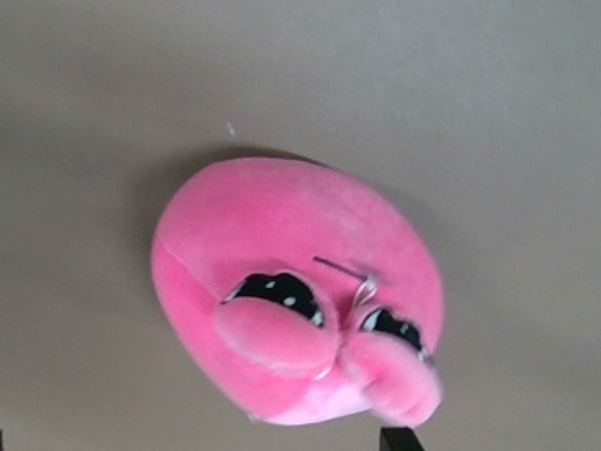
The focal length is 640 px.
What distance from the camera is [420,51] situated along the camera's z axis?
1.431 ft

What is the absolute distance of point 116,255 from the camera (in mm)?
466

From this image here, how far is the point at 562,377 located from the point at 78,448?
38.9 centimetres

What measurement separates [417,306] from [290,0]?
0.703 feet

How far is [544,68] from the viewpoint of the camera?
0.444 meters

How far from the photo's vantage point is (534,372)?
51.1 centimetres

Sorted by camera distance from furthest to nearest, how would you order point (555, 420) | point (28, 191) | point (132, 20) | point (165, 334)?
1. point (555, 420)
2. point (165, 334)
3. point (28, 191)
4. point (132, 20)

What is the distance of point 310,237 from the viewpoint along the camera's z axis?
0.347 metres

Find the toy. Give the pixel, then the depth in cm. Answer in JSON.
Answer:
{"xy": [288, 288], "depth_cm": 31.0}

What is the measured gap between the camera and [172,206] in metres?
0.389

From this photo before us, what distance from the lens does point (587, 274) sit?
49.0cm

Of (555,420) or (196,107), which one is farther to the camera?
(555,420)

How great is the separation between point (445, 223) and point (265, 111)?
153mm

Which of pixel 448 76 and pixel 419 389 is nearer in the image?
pixel 419 389

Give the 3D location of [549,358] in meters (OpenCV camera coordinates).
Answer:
(0.188, 0.101, 0.508)

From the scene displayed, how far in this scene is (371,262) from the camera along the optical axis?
14.06 inches

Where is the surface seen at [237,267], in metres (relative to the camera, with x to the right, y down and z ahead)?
(-0.034, 0.022, 0.342)

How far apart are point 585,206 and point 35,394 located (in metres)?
0.441
